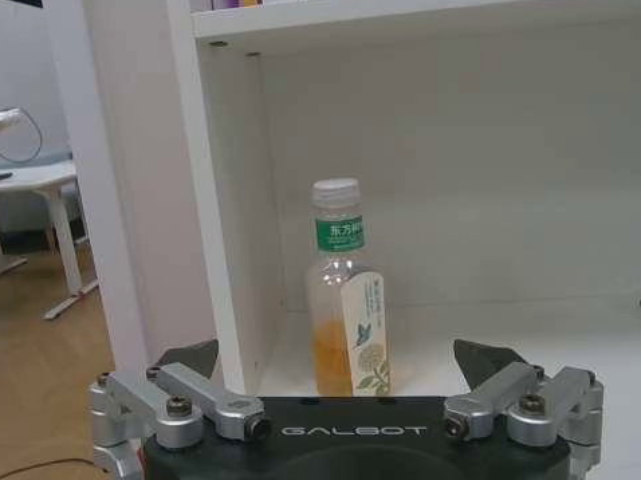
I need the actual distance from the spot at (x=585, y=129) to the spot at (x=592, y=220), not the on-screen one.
11.0 cm

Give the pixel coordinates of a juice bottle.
(x=345, y=305)

